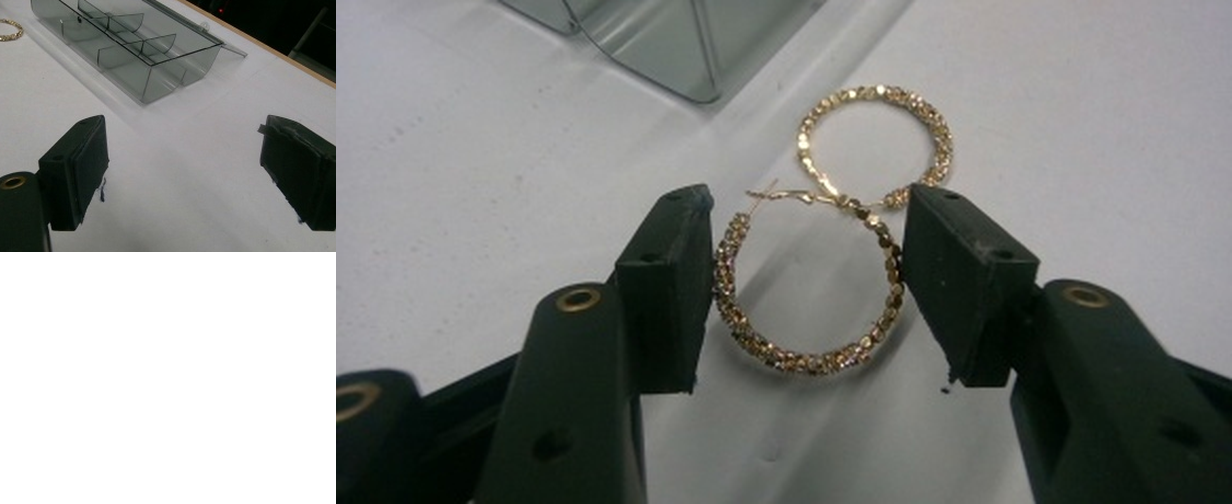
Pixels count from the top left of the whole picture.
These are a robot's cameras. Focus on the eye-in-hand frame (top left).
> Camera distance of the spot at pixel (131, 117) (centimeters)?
About 20.3 cm from the camera.
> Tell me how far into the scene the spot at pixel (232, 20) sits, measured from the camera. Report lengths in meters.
About 1.859 m from the camera.
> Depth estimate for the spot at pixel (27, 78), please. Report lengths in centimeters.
That's 20.0 cm.
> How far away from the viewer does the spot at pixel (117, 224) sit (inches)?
About 5.4 in.
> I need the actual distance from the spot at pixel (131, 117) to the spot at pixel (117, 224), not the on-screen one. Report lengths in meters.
About 0.092 m, straight-line.
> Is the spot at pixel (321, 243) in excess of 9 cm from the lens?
yes
